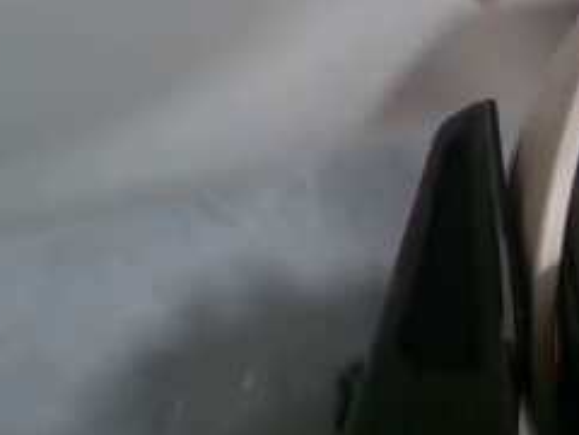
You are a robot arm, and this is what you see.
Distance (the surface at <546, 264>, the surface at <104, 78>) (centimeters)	26.2
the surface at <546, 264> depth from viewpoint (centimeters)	8.5
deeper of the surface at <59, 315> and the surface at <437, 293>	surface at <59, 315>
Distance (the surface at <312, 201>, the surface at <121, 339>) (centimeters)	21.2
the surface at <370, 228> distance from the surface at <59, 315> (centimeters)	29.1
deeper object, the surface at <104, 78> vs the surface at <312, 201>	surface at <312, 201>
